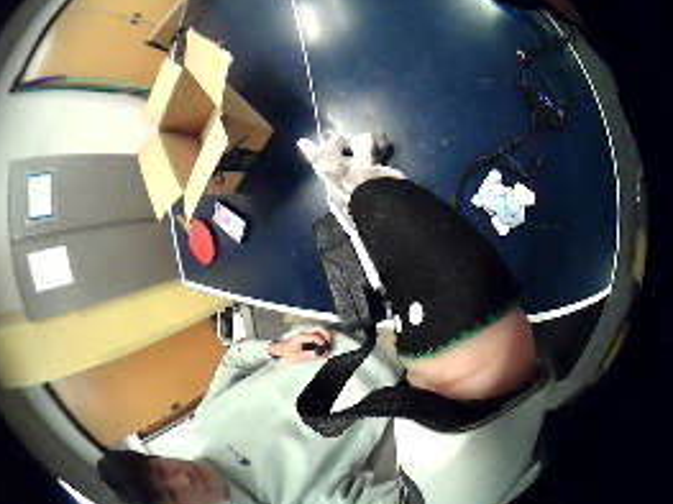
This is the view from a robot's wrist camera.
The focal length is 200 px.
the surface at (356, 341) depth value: 543 mm
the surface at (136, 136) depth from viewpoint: 300 mm
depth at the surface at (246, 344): 566 mm
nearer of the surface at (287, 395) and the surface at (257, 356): the surface at (287, 395)
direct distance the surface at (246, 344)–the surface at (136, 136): 699 mm
